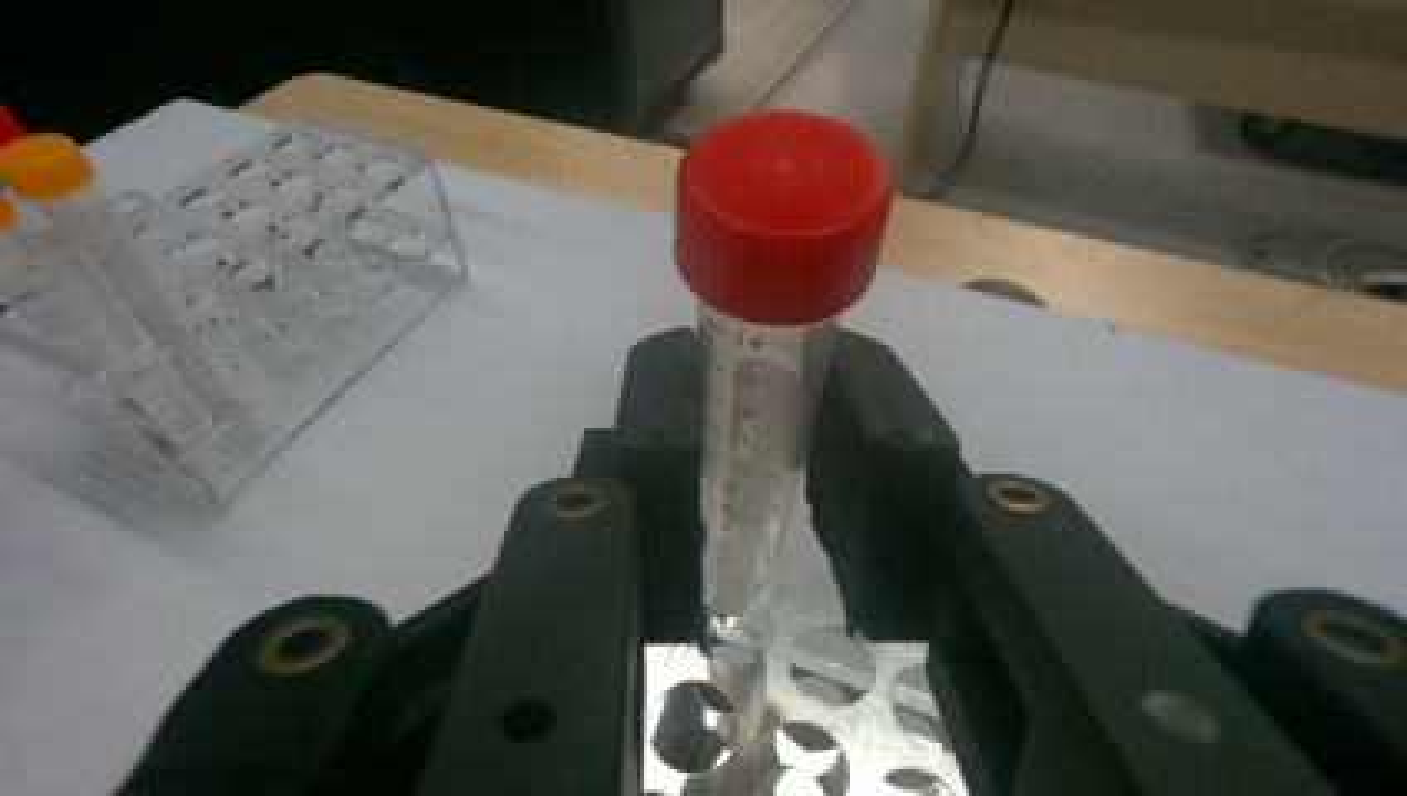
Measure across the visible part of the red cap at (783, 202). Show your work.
True span ~ 1.9 cm
Edge pixels: (777, 323), (788, 111)
Span in the image = sqrt((788 - 777)**2 + (323 - 111)**2) = 212 px
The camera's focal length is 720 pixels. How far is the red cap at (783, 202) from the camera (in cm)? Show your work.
Depth = focal length * true span / span in the image = 720 * 1.9 / 212 = 6.5 cm
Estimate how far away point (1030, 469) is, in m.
0.282
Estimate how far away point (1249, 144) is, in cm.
181.1
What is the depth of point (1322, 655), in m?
0.056
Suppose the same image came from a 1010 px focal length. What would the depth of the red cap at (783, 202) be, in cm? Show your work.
Depth = focal length * true span / span in the image = 1010 * 1.9 / 212 = 9.1 cm
